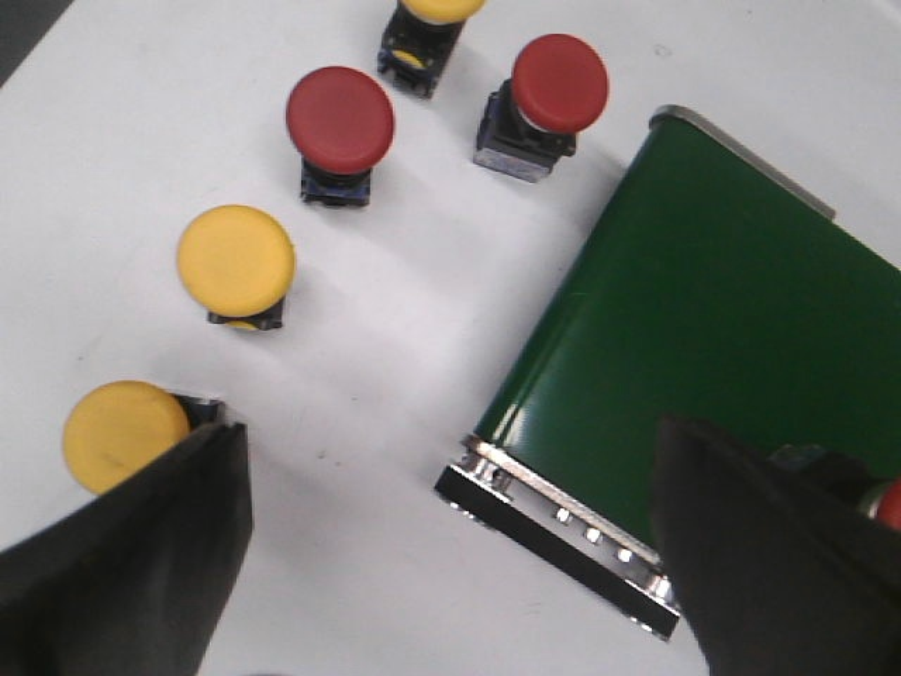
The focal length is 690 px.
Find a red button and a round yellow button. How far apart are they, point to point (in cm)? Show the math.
Red button: at (339, 116), depth ≈ 24.4 cm
Round yellow button: at (235, 252), depth ≈ 23.2 cm
Difference across the image ≈ 5.9 cm
Depth difference = 24.4 − 23.2 = 1.2 cm
Total distance = √(difference across the image² + depth difference²) = √(5.9² + 1.2²) = 6.0 cm
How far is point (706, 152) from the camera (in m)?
0.28
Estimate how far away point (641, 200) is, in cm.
27.0
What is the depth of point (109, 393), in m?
0.22
